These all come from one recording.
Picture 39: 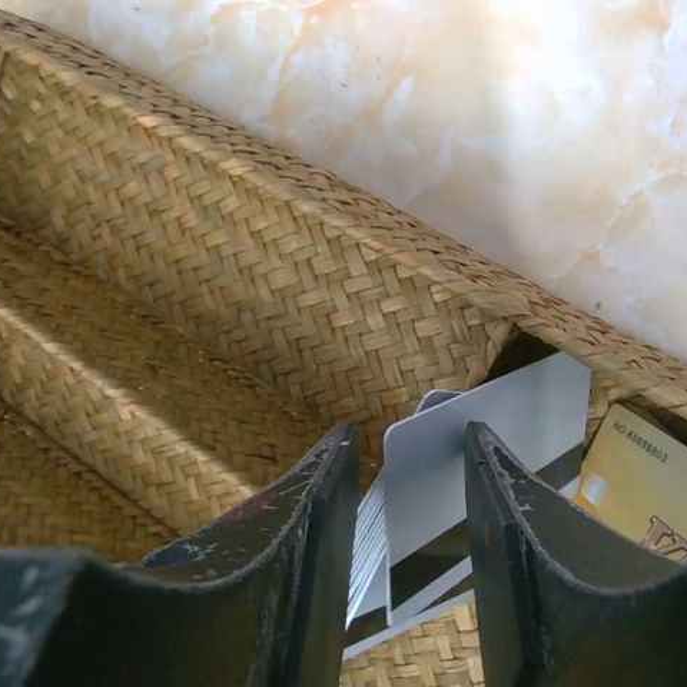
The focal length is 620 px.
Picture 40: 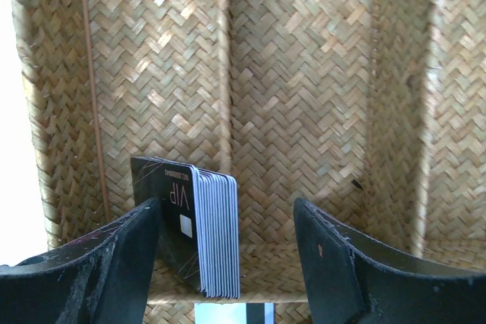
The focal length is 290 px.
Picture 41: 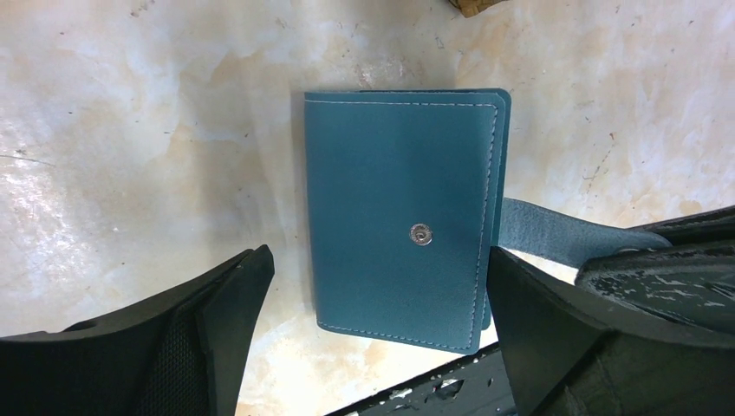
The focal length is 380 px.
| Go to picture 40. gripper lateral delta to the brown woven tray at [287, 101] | Right 3.5 centimeters. |
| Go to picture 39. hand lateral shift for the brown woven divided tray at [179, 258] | Left 9.7 centimeters. |
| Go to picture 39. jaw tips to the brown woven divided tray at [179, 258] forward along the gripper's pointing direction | 10.9 centimeters. |
